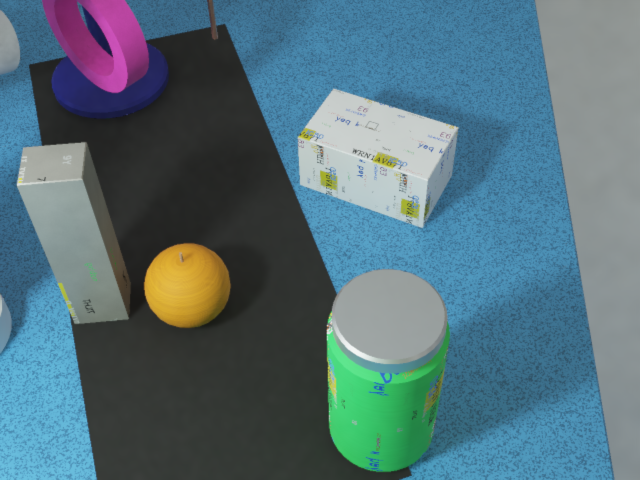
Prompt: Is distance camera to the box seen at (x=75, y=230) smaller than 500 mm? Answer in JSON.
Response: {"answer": false}

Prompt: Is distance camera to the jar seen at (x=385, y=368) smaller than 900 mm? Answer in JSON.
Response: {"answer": true}

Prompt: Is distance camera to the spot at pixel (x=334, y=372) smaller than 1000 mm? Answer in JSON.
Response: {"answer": true}

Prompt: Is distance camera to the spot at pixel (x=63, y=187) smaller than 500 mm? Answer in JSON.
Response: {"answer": false}

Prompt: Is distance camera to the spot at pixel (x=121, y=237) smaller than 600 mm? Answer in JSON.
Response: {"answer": false}

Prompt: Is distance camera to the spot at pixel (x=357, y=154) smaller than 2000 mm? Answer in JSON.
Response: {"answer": true}

